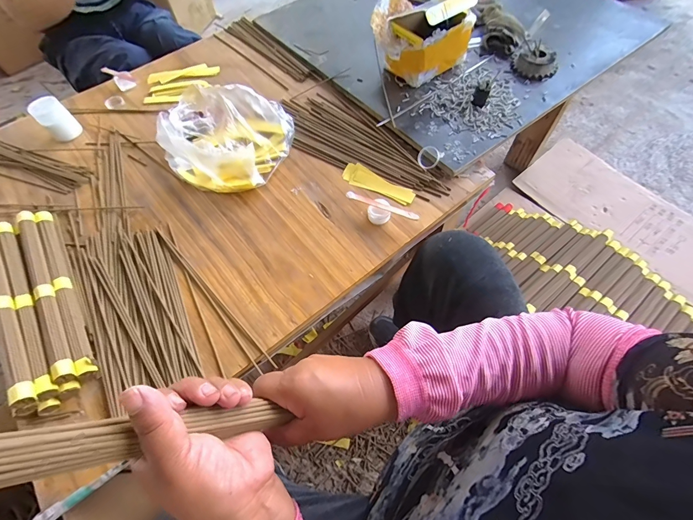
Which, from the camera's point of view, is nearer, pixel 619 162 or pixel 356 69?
pixel 356 69

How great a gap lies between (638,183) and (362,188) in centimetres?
103.2

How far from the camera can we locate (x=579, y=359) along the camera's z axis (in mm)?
272

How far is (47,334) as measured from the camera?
1.454 ft

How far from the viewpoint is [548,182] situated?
1046 millimetres

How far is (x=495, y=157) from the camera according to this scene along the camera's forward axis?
1157 millimetres

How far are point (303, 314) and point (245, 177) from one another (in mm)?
247

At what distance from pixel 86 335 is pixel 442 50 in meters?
0.764

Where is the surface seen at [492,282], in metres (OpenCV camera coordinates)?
(0.205, 0.032, 0.467)

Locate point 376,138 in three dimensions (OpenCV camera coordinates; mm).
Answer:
(57, -230, 627)

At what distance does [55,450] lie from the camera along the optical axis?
0.590 ft

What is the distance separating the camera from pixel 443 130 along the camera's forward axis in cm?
61.1

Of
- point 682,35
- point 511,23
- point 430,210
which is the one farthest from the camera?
point 682,35

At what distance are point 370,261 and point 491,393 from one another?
0.272 m

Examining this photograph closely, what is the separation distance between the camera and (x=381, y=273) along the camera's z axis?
0.535 meters

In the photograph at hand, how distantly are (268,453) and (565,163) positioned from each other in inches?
48.32

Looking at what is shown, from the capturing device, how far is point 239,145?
0.587m

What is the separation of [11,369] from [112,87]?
2.130 feet

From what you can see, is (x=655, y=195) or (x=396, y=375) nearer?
(x=396, y=375)

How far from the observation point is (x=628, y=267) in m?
0.765

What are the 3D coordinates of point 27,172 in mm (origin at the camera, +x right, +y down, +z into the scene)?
(-606, -167, 632)

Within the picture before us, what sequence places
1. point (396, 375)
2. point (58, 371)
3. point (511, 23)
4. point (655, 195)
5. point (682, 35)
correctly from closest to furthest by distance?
point (396, 375)
point (58, 371)
point (511, 23)
point (655, 195)
point (682, 35)

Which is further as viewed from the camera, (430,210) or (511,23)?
(511,23)
